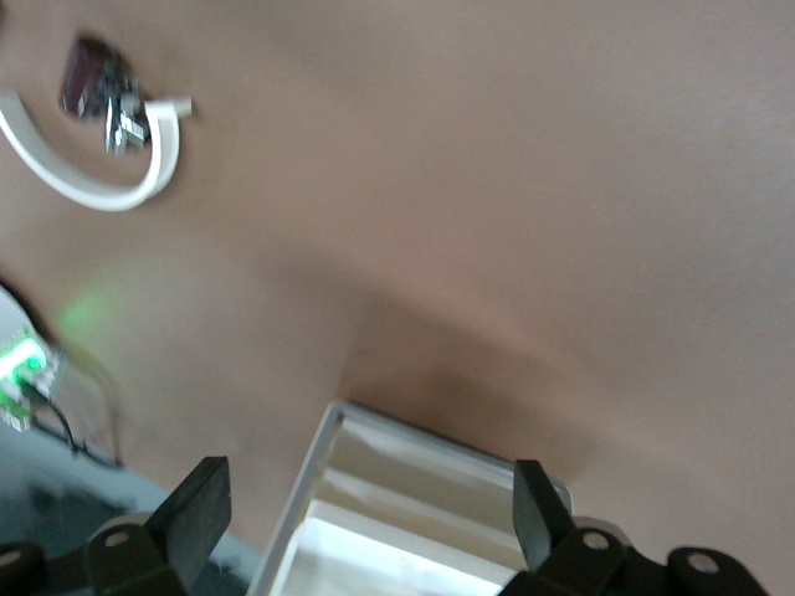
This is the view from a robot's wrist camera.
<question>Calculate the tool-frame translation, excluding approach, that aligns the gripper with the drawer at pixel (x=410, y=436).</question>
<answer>2.0 centimeters right and 11.4 centimeters down.</answer>
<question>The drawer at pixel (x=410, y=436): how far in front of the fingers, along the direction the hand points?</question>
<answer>About 35.2 centimeters.</answer>
